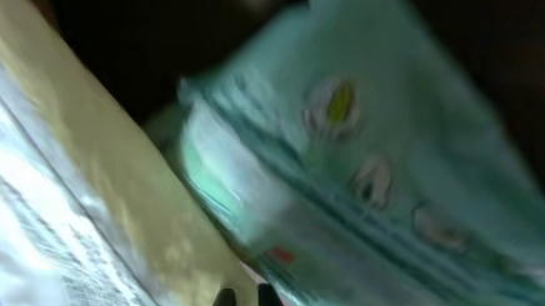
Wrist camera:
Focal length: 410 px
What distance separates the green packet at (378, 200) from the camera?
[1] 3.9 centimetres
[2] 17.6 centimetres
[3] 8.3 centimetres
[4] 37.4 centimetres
3

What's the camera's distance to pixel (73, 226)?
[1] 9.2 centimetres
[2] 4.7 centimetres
1

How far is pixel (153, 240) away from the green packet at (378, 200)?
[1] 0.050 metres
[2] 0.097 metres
1

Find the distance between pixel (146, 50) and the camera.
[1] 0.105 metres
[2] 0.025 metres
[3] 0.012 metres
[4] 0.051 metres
1

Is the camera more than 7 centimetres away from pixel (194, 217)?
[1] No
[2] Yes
2

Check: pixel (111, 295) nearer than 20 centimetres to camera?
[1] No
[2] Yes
2

